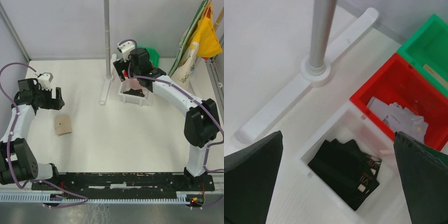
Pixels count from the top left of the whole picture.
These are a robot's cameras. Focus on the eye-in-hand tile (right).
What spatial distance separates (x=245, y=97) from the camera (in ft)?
1.163

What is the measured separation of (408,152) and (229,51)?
14.64 inches

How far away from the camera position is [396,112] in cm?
38.3

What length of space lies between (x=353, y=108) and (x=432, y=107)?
0.154 meters

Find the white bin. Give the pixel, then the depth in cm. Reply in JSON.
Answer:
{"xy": [322, 137], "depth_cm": 34.9}

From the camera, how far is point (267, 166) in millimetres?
118

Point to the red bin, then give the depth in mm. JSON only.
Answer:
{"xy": [441, 105], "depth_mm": 337}

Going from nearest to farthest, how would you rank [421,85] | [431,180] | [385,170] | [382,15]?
[431,180] → [421,85] → [385,170] → [382,15]

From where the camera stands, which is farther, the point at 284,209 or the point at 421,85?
the point at 421,85

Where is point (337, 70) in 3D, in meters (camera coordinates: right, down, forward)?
(0.003, -0.081, 0.397)

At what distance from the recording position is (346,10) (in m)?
0.439

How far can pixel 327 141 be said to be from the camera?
0.348 m

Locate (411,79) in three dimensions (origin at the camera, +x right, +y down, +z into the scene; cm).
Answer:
(13.0, -5.7, 34.7)

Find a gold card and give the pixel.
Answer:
[439, 79]

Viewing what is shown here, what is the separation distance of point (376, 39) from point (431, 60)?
12.7cm

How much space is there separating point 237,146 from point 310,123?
0.122 m

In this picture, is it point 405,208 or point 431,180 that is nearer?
point 431,180

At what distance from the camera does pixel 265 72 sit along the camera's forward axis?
37.1 cm

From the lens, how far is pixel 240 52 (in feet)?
1.227

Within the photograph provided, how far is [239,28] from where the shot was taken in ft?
1.264
